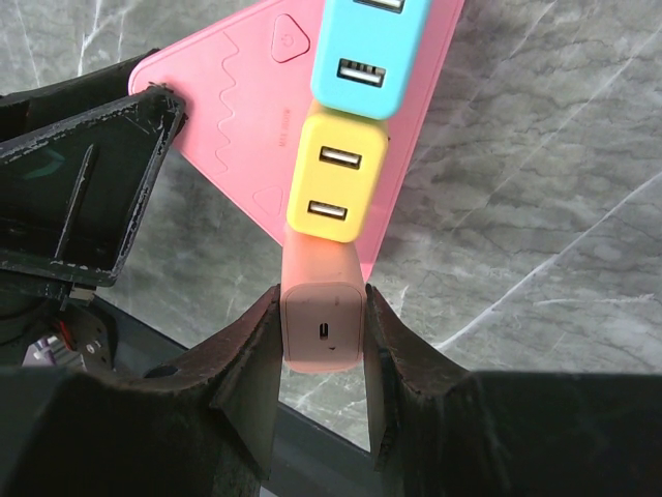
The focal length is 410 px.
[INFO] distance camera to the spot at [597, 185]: 16.4 cm
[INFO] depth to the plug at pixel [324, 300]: 12.5 cm
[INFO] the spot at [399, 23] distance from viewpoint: 9.9 cm
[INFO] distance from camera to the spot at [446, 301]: 21.7 cm
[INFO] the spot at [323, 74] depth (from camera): 10.8 cm
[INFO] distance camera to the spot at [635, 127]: 15.1 cm
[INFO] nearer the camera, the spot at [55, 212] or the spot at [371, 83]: the spot at [371, 83]
